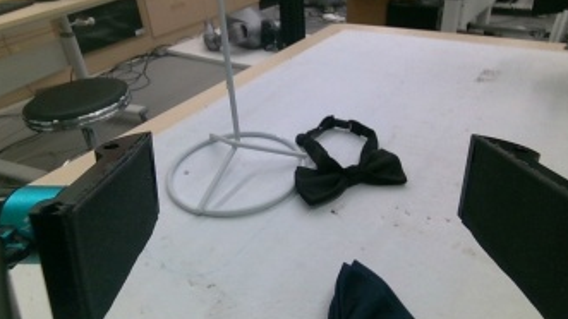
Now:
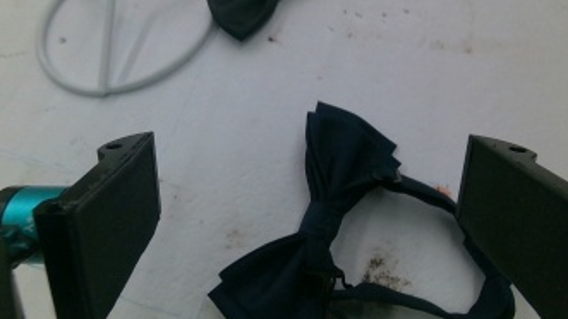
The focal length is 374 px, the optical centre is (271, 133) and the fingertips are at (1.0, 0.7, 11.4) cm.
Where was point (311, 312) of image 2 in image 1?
out of view
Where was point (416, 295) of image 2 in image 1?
out of view
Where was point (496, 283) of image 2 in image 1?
out of view
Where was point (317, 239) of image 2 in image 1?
out of view
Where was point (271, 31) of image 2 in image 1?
[335, 206]
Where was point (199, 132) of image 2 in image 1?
[256, 260]
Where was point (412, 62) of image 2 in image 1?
[444, 258]
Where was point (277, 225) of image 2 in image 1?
out of view
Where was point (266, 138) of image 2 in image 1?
[306, 279]
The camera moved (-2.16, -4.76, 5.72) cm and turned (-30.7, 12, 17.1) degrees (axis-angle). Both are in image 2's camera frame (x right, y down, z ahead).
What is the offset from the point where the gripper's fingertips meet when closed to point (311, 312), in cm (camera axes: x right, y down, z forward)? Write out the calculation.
In image 1: out of view, so can't triangulate
Depth ≈ 16.4 cm
Right of the camera = (x - centre x) × depth / focal length = (311 - 271) × 16.4 / 374 = 1.8 cm
Down from the camera = (y - centre y) × depth / focal length = (312 - 133) × 16.4 / 374 = 7.8 cm
From the fingertips = (right, down, depth) - fingertips = (1.8, 7.8, 16.4) - (1.0, 0.7, 11.4) = (0.8, 7.1, 5.0) cm
Between the fingers? no
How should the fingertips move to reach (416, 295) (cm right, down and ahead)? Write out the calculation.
In image 1: out of view, so can't triangulate
Depth ≈ 16.7 cm
Right of the camera = (x - centre x) × depth / focal length = (416 - 271) × 16.7 / 374 = 6.5 cm
Down from the camera = (y - centre y) × depth / focal length = (295 - 133) × 16.7 / 374 = 7.2 cm
From the fingertips = (right, down, depth) - fingertips = (6.5, 7.2, 16.7) - (1.0, 0.7, 11.4) = (5.5, 6.5, 5.3) cm
Between the fingers? no
